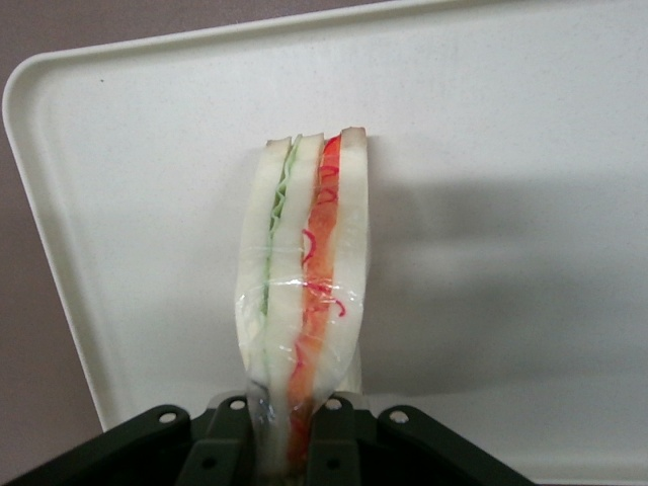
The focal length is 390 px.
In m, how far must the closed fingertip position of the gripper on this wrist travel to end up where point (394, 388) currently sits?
0.10

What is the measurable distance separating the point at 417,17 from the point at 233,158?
11.2 centimetres

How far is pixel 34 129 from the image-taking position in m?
0.21

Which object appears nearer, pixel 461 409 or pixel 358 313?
pixel 358 313

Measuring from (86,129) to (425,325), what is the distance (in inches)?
8.53

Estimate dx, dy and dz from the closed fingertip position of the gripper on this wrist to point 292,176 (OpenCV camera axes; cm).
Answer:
(-0.3, -8.3, 0.4)

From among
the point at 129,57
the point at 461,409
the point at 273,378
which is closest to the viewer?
the point at 273,378

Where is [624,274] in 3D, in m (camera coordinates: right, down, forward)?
(0.154, 0.014, 0.203)

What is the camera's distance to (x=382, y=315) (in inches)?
8.85

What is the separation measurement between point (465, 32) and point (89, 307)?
260 millimetres

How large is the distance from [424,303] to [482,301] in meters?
0.03

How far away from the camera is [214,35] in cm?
18.8

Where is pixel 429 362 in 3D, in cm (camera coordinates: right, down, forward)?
(6.1, 6.7, 23.0)

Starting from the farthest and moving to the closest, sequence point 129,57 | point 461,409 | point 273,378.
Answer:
point 461,409
point 129,57
point 273,378

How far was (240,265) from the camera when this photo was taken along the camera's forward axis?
0.478 feet

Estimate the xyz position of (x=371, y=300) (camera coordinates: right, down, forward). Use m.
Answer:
(0.025, 0.029, 0.223)

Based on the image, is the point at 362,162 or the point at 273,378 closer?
the point at 273,378

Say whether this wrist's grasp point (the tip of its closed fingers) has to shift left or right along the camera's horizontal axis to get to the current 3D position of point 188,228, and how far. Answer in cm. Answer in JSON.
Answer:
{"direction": "left", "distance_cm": 6.6}

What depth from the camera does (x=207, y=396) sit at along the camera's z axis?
0.839ft

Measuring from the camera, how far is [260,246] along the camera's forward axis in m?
0.15

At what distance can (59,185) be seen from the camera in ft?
0.73

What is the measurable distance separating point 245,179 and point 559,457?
25.0cm

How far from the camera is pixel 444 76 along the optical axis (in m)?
0.18

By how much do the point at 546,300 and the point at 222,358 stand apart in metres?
0.19

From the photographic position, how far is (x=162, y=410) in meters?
0.11

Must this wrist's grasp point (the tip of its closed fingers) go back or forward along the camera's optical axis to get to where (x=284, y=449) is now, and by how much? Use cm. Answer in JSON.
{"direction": "back", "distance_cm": 4.4}

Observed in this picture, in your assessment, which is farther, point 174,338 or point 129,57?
point 174,338
